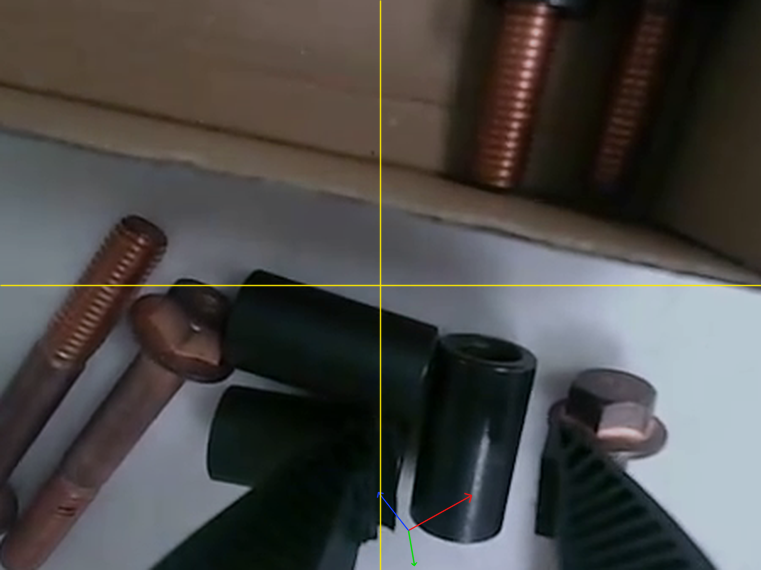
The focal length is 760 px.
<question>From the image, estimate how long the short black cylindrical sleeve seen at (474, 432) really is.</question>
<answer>0.036 m</answer>
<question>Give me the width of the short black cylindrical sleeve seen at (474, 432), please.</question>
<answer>0.017 m</answer>
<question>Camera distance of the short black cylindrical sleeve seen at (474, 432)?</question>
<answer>0.125 m</answer>
